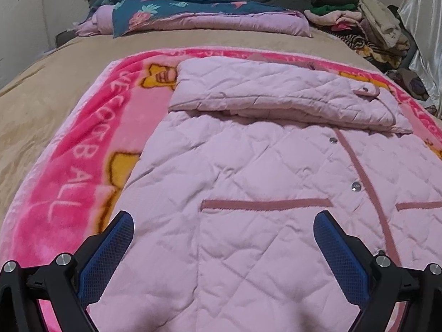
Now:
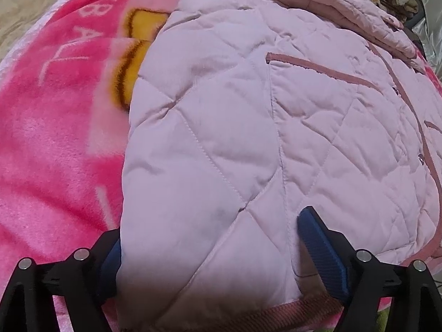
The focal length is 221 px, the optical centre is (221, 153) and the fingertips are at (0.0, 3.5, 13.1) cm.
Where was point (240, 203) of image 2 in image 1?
[159, 323]
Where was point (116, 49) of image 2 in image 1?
[99, 198]
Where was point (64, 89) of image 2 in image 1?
[65, 228]
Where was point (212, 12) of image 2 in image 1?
[163, 163]
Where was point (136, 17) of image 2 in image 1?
[115, 161]
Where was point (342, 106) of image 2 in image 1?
[262, 242]
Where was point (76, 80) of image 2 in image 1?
[72, 224]
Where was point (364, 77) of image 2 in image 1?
[308, 192]
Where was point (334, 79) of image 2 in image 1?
[264, 213]
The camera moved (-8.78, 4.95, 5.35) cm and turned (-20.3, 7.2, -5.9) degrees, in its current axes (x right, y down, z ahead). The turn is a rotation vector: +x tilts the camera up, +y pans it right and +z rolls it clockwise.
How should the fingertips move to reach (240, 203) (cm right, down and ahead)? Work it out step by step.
Match in image 1: (159, 323)
Lens distortion: too large to triangulate
Depth ~ 10.6 cm
Right of the camera = (x - centre x) * depth / focal length = (240 - 221) * 10.6 / 221 = 0.9 cm
Down from the camera = (y - centre y) * depth / focal length = (203 - 153) * 10.6 / 221 = 2.4 cm
From the fingertips = (right, down, depth) - fingertips = (0.9, 2.4, 10.6) - (0.0, 3.5, 13.1) = (0.9, -1.1, -2.5) cm
Would closing now pinch that exact spot? maybe
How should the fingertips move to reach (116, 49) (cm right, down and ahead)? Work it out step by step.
Match in image 1: (99, 198)
Lens distortion: too large to triangulate
Depth ~ 16.9 cm
Right of the camera ~ -9.5 cm
Down from the camera ~ -9.4 cm
From the fingertips = (right, down, depth) - fingertips = (-9.5, -9.4, 16.9) - (0.0, 3.5, 13.1) = (-9.5, -12.9, 3.8) cm
Would closing now pinch that exact spot? no
